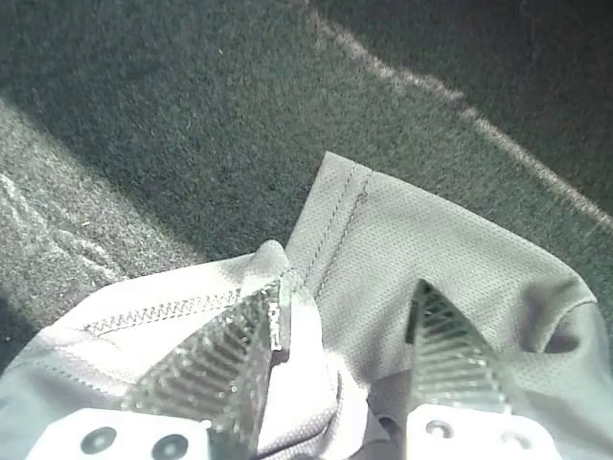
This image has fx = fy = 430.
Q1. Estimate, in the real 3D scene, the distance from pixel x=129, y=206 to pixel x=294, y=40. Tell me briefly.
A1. Pixel x=294, y=40 lies at a distance from pixel x=129, y=206 of about 3.5 in.

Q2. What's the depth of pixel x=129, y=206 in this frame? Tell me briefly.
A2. The distance between the lens and pixel x=129, y=206 is 6.6 in.

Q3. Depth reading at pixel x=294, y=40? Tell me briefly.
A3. Pixel x=294, y=40 is at a depth of 6.6 in.

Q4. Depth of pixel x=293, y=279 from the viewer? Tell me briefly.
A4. Seen from the camera, pixel x=293, y=279 lies at a depth of 5.8 in.

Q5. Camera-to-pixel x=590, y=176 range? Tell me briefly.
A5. The camera is separated from pixel x=590, y=176 by 6.4 in.

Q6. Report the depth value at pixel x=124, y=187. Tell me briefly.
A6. The z-distance from the camera to pixel x=124, y=187 is 6.6 in.

